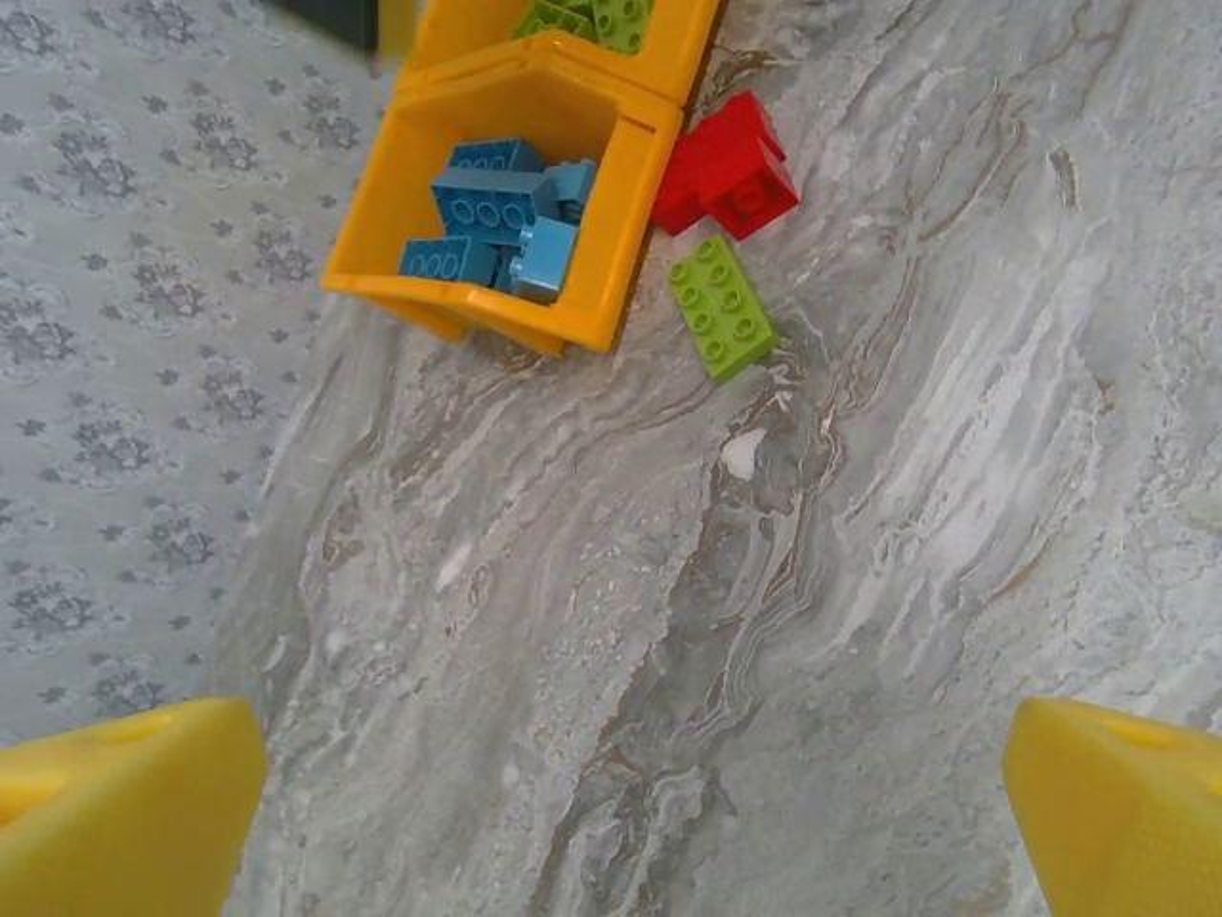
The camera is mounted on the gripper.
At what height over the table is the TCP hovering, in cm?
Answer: The tips are 17.8 centimetres up.
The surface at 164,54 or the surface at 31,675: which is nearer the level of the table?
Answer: It's the surface at 31,675.
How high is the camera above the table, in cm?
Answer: The camera is at 25.6 centimetres.
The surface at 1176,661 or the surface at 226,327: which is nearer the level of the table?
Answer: It's the surface at 1176,661.
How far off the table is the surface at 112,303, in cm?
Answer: Its height is 12.7 centimetres.
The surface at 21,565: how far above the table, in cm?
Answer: Its height is 12.3 centimetres.
